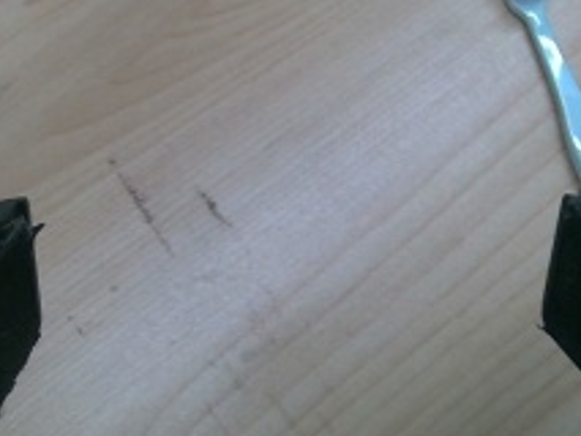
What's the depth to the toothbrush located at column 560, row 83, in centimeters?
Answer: around 19.9 cm
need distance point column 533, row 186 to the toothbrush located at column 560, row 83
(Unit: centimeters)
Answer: around 3.5 cm
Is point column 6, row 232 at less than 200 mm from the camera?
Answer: yes
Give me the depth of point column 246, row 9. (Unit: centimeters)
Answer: around 21.9 cm
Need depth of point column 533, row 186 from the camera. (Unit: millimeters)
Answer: around 197 mm
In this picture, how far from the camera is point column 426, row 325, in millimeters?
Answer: around 192 mm
